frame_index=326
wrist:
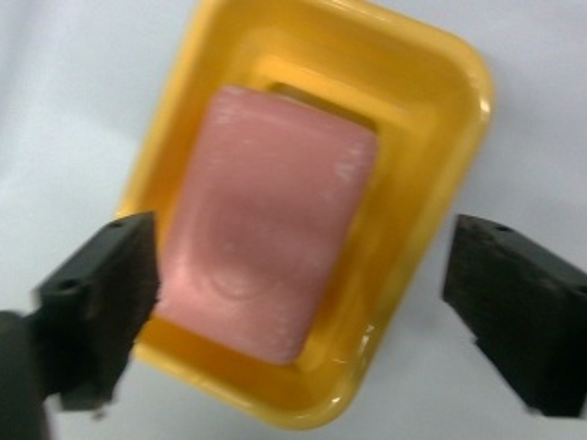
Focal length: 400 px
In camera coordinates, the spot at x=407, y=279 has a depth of 12.1 cm.
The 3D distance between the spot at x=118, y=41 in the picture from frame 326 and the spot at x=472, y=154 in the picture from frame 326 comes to 13.9 cm.
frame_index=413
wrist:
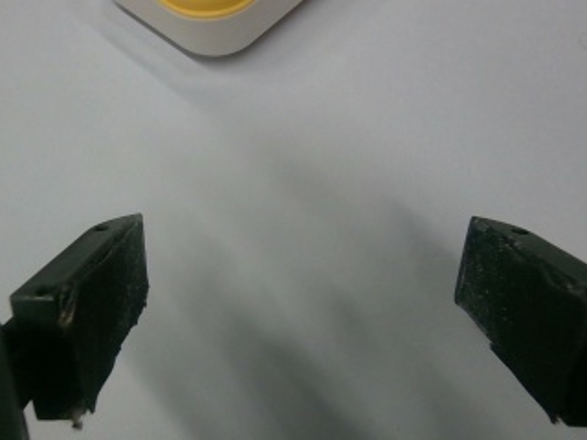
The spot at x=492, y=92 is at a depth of 17.5 cm.
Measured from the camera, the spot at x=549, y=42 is 18.7 cm away.
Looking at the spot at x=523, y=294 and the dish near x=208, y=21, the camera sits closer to the spot at x=523, y=294.
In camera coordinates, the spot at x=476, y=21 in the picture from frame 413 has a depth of 19.2 cm.
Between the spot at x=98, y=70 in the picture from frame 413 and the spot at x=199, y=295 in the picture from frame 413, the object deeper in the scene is the spot at x=98, y=70 in the picture from frame 413.
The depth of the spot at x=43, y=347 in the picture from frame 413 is 6.1 cm.
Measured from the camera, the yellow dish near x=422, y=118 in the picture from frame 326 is 13.4 cm away.
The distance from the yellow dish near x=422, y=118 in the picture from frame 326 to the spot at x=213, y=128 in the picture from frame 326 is 6.9 cm.
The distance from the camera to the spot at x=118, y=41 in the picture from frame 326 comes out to 15.6 cm.
